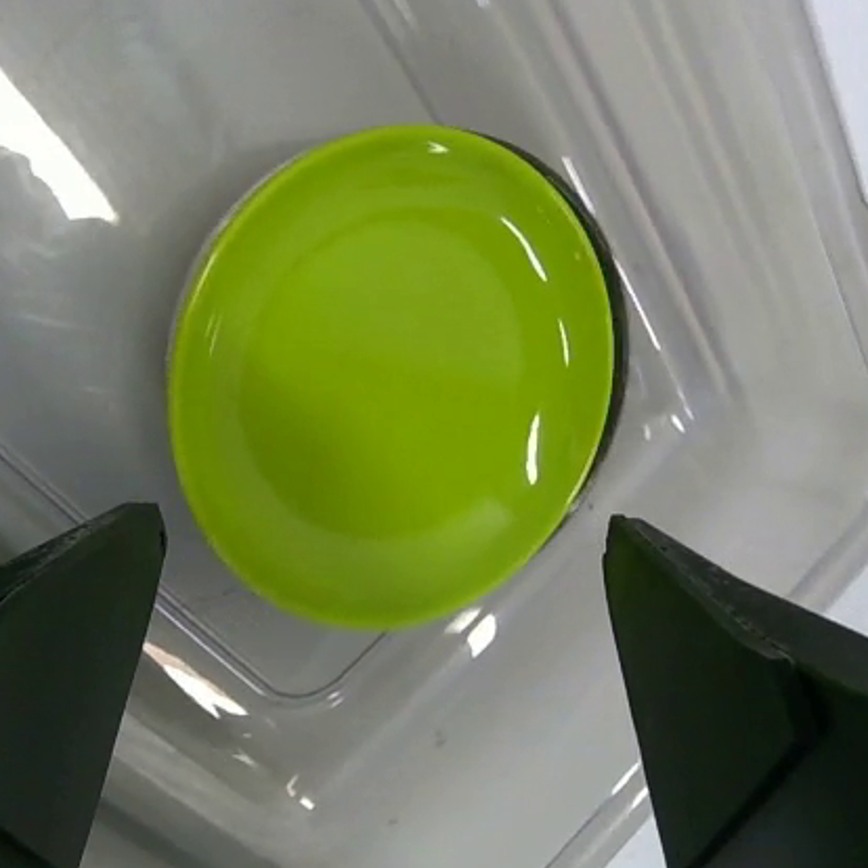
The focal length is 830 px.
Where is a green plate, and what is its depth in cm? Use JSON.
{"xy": [395, 355], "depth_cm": 25.3}
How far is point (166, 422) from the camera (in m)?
0.260
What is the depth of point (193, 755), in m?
0.297
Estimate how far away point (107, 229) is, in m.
0.237
